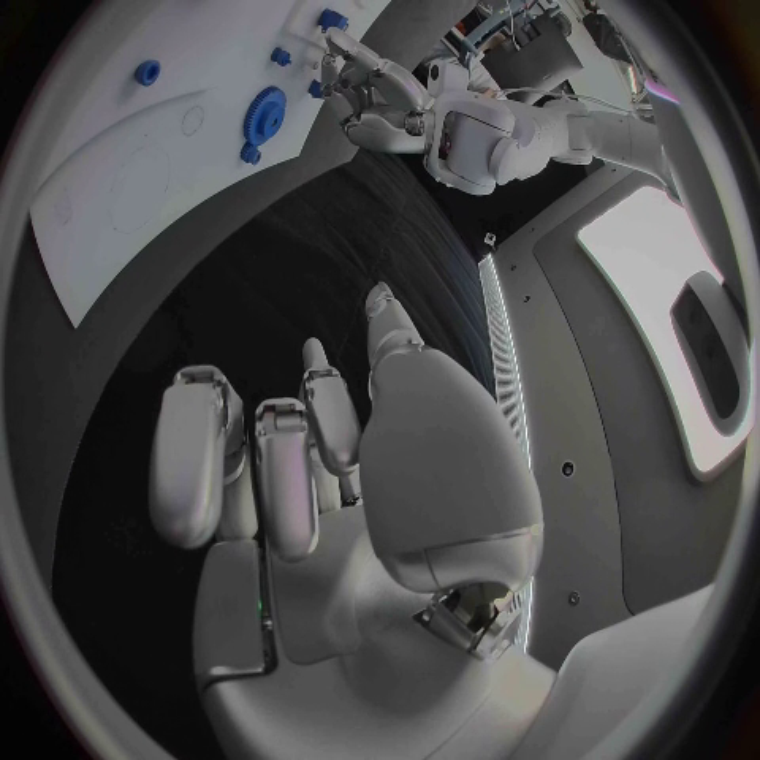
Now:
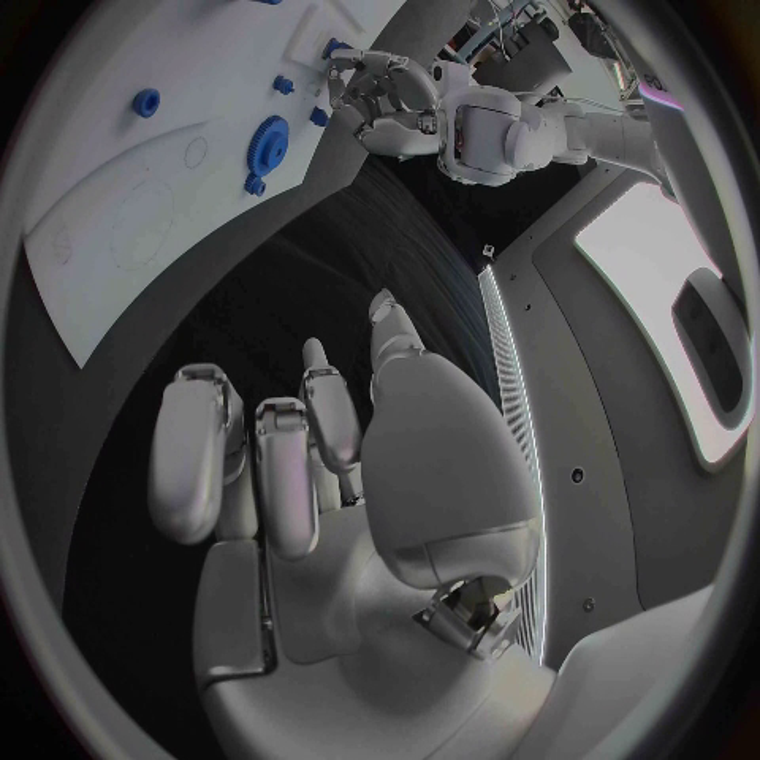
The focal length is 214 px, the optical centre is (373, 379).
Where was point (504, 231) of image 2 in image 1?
[506, 221]
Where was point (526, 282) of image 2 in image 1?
[526, 273]
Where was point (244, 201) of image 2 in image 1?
[240, 170]
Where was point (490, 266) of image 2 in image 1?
[490, 255]
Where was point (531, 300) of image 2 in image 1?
[530, 291]
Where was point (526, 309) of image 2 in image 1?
[525, 301]
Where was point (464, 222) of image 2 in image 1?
[467, 208]
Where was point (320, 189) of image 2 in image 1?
[319, 162]
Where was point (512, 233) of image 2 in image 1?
[514, 223]
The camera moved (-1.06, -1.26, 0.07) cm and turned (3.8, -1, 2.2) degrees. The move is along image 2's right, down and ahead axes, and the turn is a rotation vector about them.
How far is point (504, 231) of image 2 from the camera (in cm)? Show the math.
Same point in image 1: (506, 221)
Lens distortion: too large to triangulate
Estimated depth ≈ 240.8 cm
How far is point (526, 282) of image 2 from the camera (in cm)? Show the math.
Same point in image 1: (526, 273)
Lens distortion: too large to triangulate
Estimated depth ≈ 198.3 cm
